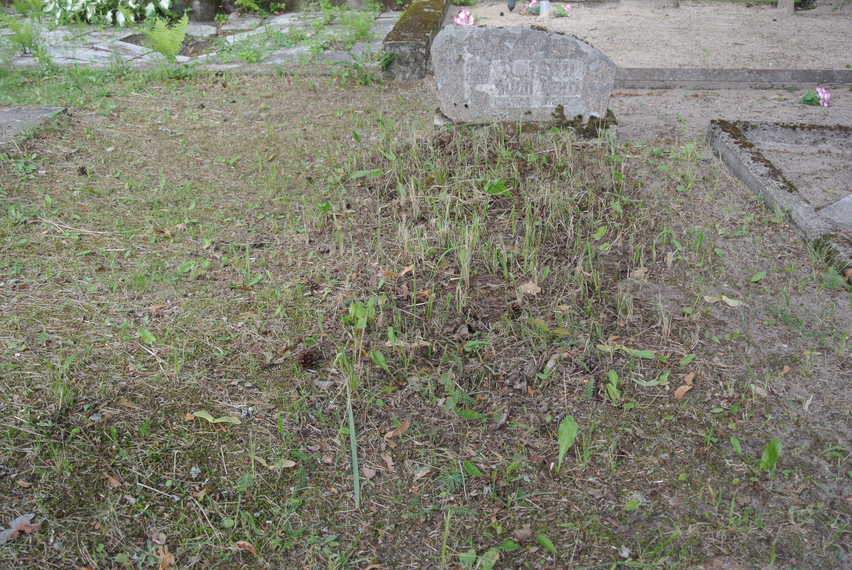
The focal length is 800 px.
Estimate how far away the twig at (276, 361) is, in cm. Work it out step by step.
Edges: (263, 368), (293, 346)
True span ≈ 9.0 cm
Apparent span = √((293 - 263)² + (368 - 346)²) = 37 px
Distance = focal length × true span / apparent span = 800 × 9.0 / 37 = 194.6 cm
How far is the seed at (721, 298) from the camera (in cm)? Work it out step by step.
Edges: (703, 297), (742, 303)
True span ≈ 10.7 cm
Apparent span = √((742 - 703)² + (303 - 297)²) = 39 px
Distance = focal length × true span / apparent span = 800 × 10.7 / 39 = 219.5 cm
